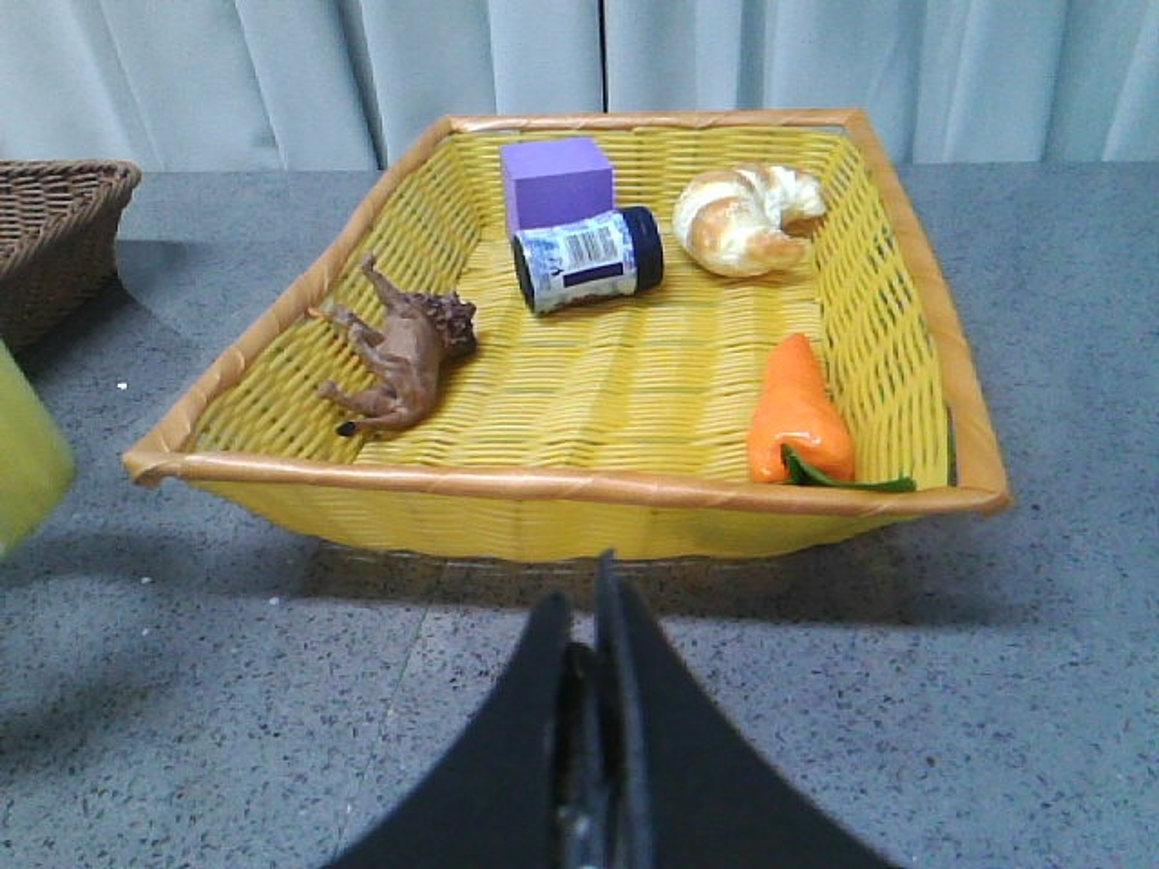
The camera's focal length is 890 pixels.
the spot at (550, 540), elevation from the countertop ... 1.2 inches
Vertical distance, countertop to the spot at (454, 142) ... 2.9 inches
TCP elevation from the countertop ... 6.3 inches
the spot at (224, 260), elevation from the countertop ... 0.0 inches
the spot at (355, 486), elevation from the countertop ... 2.7 inches
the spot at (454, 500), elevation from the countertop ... 2.5 inches
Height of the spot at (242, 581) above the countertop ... 0.0 inches
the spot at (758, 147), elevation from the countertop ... 2.5 inches
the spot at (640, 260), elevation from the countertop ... 1.6 inches
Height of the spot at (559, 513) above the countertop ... 2.1 inches
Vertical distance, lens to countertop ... 9.9 inches
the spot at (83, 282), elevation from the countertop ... 0.7 inches
